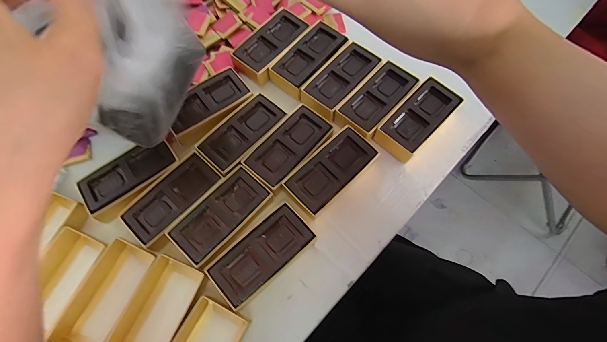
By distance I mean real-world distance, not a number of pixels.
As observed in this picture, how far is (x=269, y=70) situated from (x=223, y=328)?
329mm

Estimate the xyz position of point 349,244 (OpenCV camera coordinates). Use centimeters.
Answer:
(5.5, 8.7, 37.4)

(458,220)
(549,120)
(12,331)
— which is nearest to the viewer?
(12,331)

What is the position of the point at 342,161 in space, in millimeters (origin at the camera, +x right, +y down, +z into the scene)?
(48, -12, 389)

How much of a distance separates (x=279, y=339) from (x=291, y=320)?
2.3 cm

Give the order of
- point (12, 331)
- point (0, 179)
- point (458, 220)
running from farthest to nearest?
1. point (458, 220)
2. point (12, 331)
3. point (0, 179)

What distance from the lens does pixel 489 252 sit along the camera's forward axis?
3.375 feet

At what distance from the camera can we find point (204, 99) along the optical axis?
0.42m

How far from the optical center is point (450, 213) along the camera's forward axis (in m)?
1.12

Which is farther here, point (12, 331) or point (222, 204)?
point (222, 204)

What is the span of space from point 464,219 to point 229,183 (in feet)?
3.24

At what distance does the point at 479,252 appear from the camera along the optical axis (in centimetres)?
103.1

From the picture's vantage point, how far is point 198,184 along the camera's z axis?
1.235ft

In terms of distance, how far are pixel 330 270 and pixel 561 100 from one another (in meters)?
0.27

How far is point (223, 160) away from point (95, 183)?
6.09 inches

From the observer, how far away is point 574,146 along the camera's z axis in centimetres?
22.6

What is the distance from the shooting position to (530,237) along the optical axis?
1.04 m

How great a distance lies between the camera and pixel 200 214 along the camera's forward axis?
36.2 cm

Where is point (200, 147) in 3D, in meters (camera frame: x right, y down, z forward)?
(-0.129, -0.030, 0.392)

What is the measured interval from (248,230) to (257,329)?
0.11 m

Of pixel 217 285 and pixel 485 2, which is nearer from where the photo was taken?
pixel 485 2

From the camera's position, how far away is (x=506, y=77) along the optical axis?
0.814 feet

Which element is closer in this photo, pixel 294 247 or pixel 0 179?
pixel 0 179
